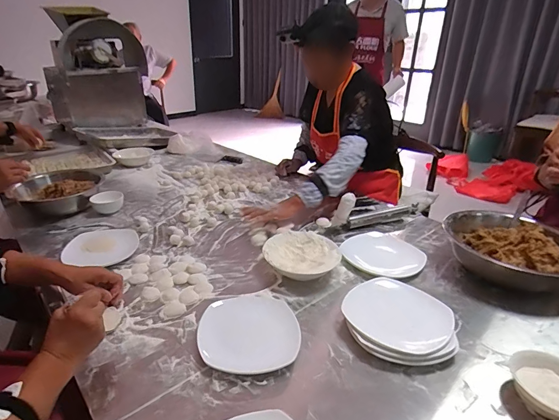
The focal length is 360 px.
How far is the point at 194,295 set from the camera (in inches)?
28.99

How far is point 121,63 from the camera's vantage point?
170.1cm

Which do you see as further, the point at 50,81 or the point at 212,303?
the point at 50,81

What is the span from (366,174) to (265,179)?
350 mm

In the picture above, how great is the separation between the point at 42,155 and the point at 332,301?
4.743ft

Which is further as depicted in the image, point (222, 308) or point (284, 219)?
point (284, 219)

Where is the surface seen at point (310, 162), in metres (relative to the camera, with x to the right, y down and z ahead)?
(0.121, -0.189, 1.457)

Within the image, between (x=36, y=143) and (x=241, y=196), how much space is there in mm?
891

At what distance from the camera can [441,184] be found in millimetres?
2663

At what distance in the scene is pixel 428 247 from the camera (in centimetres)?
94.9

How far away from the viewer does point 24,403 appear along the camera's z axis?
0.428 meters

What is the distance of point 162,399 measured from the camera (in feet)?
1.745

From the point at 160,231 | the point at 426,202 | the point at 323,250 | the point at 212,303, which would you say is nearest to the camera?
the point at 212,303

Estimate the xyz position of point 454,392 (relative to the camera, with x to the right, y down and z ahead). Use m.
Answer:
(0.262, 0.276, 0.572)

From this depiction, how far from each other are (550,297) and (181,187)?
104.1 centimetres

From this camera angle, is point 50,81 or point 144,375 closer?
point 144,375

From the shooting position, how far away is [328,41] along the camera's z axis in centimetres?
110.5

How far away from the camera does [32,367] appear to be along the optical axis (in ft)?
1.557

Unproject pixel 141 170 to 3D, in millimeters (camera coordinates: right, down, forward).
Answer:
(-555, -157, 1407)

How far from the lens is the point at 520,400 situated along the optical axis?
573 mm

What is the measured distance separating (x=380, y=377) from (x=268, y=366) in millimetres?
179

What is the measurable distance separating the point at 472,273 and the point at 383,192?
20.33 inches

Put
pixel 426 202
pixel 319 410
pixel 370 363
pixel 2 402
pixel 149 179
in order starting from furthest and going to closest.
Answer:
1. pixel 426 202
2. pixel 149 179
3. pixel 370 363
4. pixel 319 410
5. pixel 2 402
